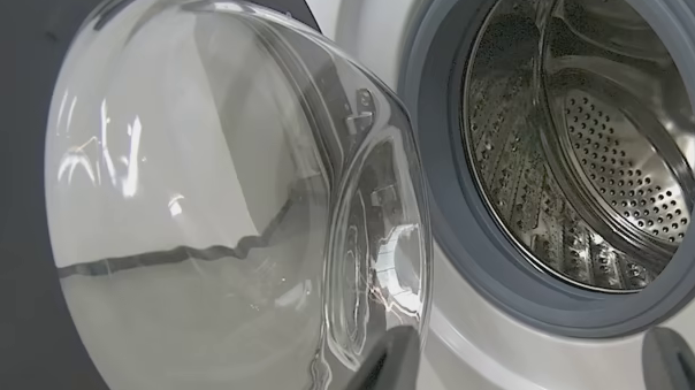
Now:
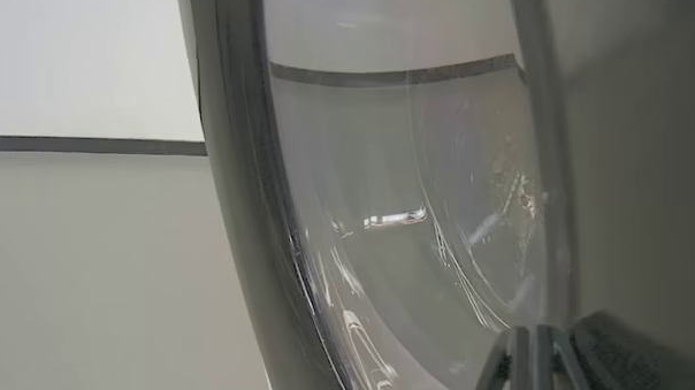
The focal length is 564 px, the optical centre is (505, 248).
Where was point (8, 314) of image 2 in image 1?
out of view
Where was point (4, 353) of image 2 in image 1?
out of view
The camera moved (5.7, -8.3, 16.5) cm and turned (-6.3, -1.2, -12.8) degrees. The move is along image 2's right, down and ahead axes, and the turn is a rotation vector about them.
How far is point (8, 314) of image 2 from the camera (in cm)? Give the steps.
Match in image 1: out of view, so can't triangulate
Estimated depth ≈ 90.4 cm
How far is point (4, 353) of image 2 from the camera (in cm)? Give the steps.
Match in image 1: out of view, so can't triangulate
Estimated depth ≈ 82.2 cm
